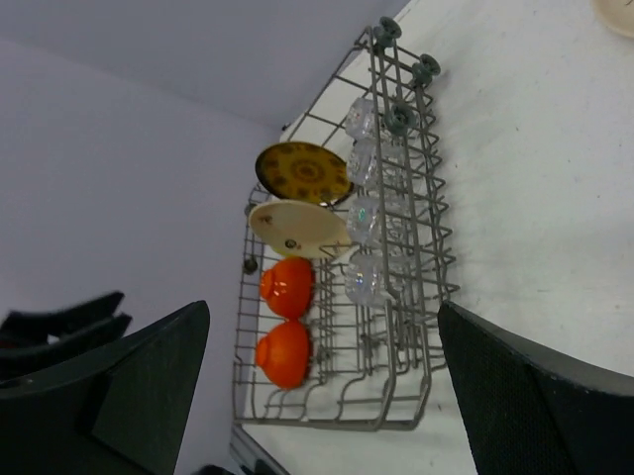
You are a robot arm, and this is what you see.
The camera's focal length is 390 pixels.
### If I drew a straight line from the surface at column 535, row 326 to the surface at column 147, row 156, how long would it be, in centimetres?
84.6 centimeters

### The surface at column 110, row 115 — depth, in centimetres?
84.8 centimeters

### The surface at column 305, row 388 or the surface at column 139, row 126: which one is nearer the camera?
the surface at column 305, row 388

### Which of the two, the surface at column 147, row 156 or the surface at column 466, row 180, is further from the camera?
the surface at column 147, row 156

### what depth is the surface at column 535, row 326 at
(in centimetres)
29.3 centimeters

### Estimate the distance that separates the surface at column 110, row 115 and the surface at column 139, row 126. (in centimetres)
6.0 centimeters

